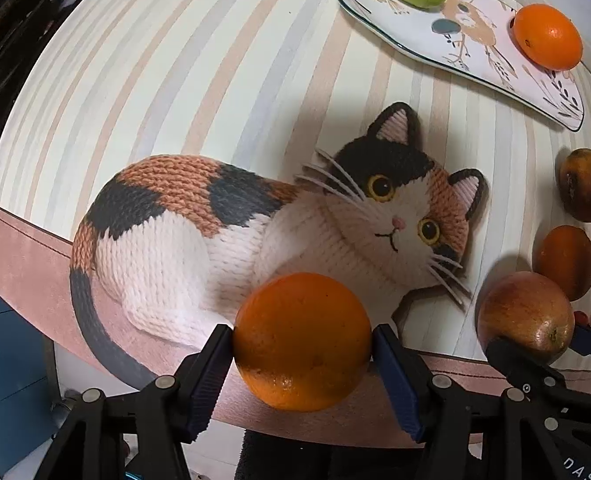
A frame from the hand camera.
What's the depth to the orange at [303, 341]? Roughly 0.094 metres.
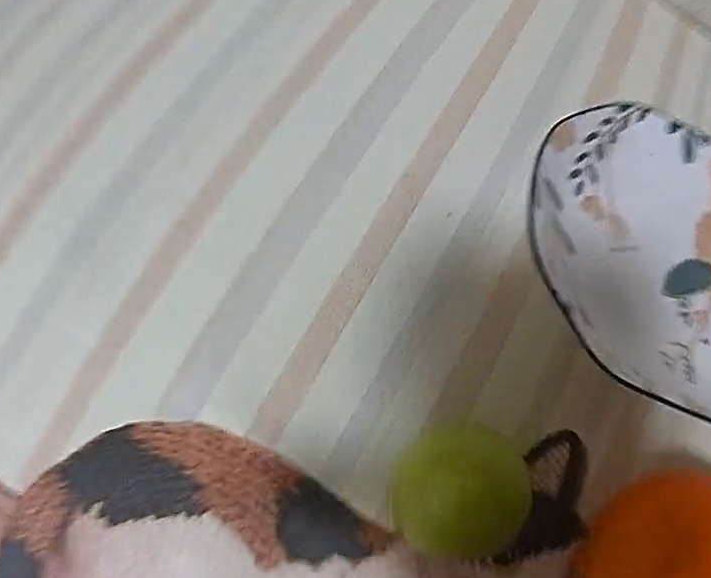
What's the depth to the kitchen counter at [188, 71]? Roughly 0.311 metres.
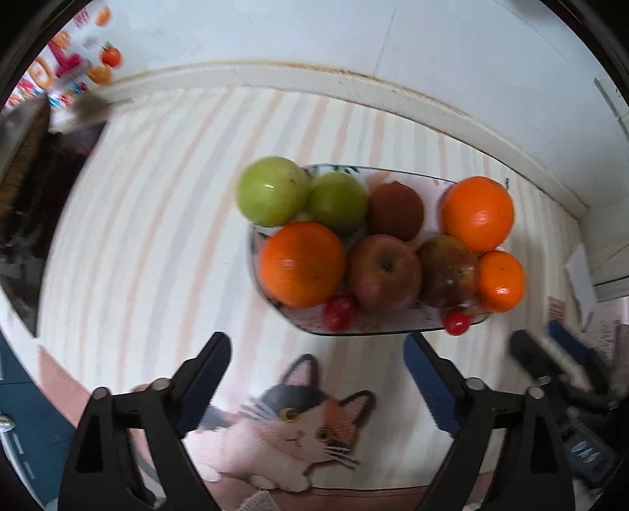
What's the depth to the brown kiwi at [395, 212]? Roughly 0.186 metres.
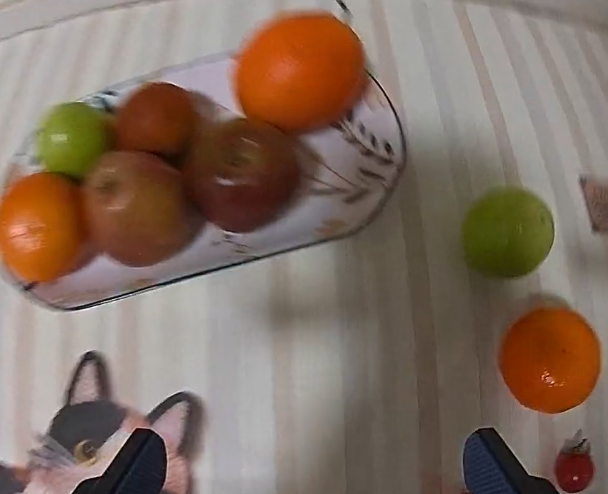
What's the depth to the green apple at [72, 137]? Roughly 0.233 metres.
